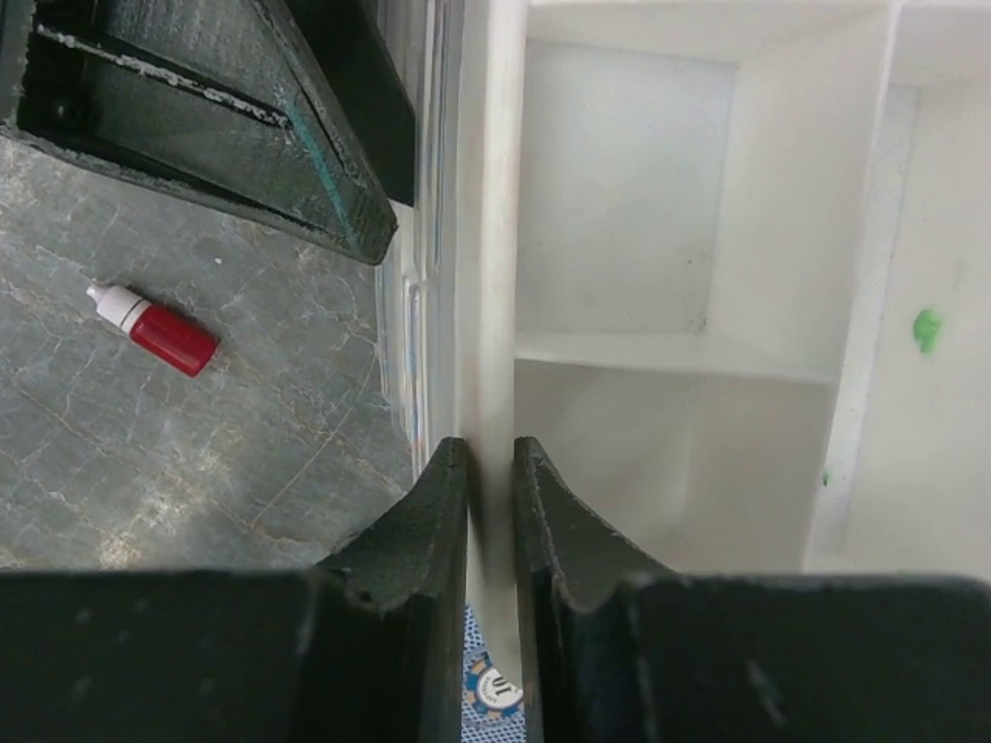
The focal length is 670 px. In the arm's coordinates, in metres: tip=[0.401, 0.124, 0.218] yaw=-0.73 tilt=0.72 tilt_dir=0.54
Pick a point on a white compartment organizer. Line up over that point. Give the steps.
White compartment organizer: at (801, 209)
Going straight down, the gripper lands at: (395, 328)
Gap right in the picture ≈ 0.114 m
Gap up in the picture ≈ 0.055 m
Picture right, in the arm's axes = (cos(yaw), sin(yaw)) = (cos(-0.73), sin(-0.73)) = (0.745, -0.667)
Picture up, in the arm's axes = (-sin(yaw), cos(yaw)) = (0.667, 0.745)
Move = gap right · picture right + gap up · picture up = 0.114 · (0.745, -0.667) + 0.055 · (0.667, 0.745) = (0.122, -0.035) m
Goal = tip + move = (0.401, 0.124) + (0.122, -0.035) = (0.523, 0.089) m
Distance to move = √(0.122² + (-0.035)²) = 0.127 m
Already lined up (within 0.02 m)? 0.127 ≥ 0.02, so no
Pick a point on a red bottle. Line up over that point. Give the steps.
Red bottle: at (177, 341)
Going straight down, the gripper lands at: (395, 328)
Gap right in the picture ≈ -0.101 m
Gap up in the picture ≈ -0.001 m
Picture right, in the arm's axes = (cos(yaw), sin(yaw)) = (cos(-0.73), sin(-0.73)) = (0.745, -0.667)
Picture up, in the arm's axes = (-sin(yaw), cos(yaw)) = (0.667, 0.745)
Move = gap right · picture right + gap up · picture up = -0.101 · (0.745, -0.667) + (-0.001) · (0.667, 0.745) = (-0.076, 0.067) m
Goal = tip + move = (0.401, 0.124) + (-0.076, 0.067) = (0.325, 0.191) m
Distance to move = √((-0.076)² + 0.067²) = 0.101 m
Already lined up (within 0.02 m)? 0.101 ≥ 0.02, so no
